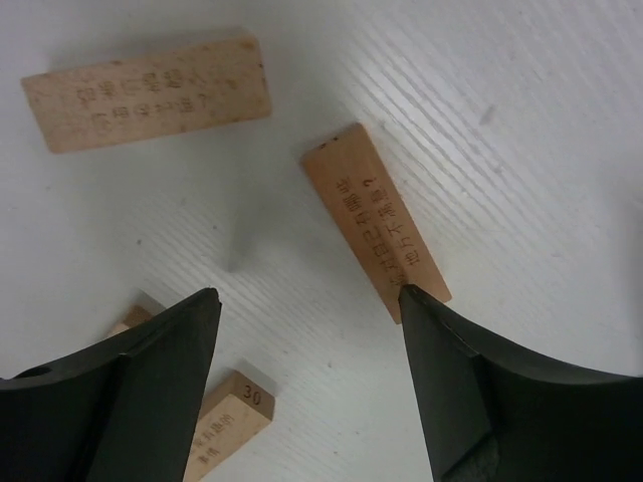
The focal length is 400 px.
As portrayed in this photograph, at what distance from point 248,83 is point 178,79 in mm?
22

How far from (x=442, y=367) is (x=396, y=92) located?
0.301ft

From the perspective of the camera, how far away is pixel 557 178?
14.9 cm

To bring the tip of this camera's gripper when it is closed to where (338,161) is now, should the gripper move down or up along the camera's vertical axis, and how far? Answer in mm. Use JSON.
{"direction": "up", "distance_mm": 49}

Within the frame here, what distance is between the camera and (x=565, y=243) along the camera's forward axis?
159 mm

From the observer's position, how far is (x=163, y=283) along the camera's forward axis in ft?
0.541

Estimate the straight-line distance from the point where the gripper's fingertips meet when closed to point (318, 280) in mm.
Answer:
17

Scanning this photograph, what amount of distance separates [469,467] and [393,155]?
0.333ft

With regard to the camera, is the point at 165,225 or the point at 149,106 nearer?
the point at 149,106

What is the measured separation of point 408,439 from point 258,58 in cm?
18.7

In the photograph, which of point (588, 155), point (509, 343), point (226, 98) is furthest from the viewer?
point (588, 155)

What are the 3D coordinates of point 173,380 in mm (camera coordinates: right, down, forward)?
(-39, 35, 102)

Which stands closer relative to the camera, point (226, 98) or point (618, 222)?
point (226, 98)

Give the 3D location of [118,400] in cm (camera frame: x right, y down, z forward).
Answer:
(-3.9, 3.0, 7.6)

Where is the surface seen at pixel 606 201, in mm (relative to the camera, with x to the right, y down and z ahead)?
(110, -17, 152)

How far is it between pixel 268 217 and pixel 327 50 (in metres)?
0.063

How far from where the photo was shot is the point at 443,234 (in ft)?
0.516

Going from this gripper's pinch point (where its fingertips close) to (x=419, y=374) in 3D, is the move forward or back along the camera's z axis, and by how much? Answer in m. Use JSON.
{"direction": "back", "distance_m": 0.030}

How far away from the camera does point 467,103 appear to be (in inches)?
5.44

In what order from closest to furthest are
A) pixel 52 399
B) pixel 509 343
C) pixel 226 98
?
pixel 52 399, pixel 509 343, pixel 226 98

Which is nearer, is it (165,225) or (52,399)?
(52,399)

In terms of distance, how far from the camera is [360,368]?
183 mm

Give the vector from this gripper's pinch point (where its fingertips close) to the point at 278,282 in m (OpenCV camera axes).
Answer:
(-0.013, -0.003, 0.016)

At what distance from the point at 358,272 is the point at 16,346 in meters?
0.157

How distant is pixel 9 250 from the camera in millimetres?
159

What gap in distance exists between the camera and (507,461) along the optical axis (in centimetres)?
6.6

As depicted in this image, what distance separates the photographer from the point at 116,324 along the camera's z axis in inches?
6.79
